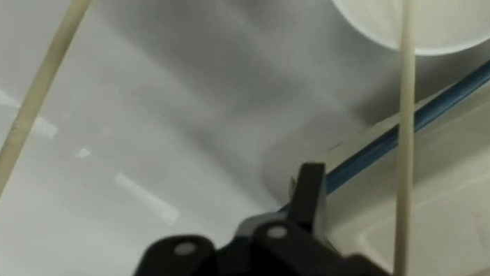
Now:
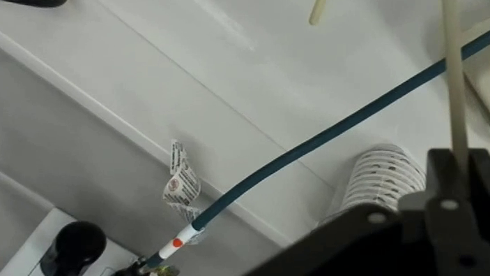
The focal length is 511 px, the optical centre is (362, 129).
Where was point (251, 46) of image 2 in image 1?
[28, 203]
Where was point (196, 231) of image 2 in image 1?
out of view
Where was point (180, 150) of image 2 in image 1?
out of view
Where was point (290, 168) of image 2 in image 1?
out of view
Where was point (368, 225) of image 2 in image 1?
on the gripper
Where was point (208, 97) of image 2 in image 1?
out of view
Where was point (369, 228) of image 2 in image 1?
on the gripper
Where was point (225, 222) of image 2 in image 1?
out of view
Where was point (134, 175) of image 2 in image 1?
out of view
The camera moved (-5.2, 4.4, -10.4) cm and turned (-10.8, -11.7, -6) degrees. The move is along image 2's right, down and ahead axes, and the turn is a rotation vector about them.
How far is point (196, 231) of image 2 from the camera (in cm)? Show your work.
Match in image 1: out of view, so can't triangulate
Depth ≈ 39.1 cm
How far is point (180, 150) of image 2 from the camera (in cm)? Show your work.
Match in image 1: out of view, so can't triangulate
Depth ≈ 50.0 cm
